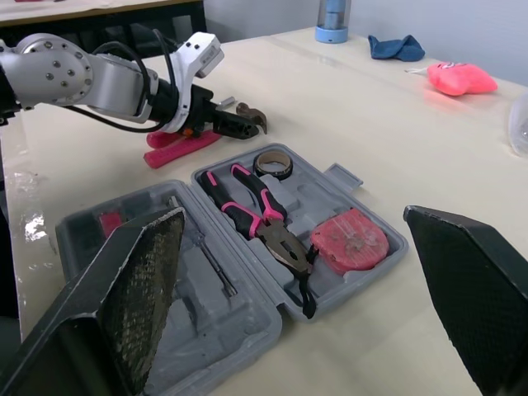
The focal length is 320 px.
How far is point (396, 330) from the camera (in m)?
0.225
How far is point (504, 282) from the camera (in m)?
0.060
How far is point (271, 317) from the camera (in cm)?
22.0
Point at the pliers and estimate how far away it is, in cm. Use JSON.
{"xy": [268, 227], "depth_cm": 27.9}
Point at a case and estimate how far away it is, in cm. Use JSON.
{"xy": [217, 332], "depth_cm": 22.0}
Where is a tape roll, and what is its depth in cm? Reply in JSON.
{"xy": [268, 157], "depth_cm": 36.1}
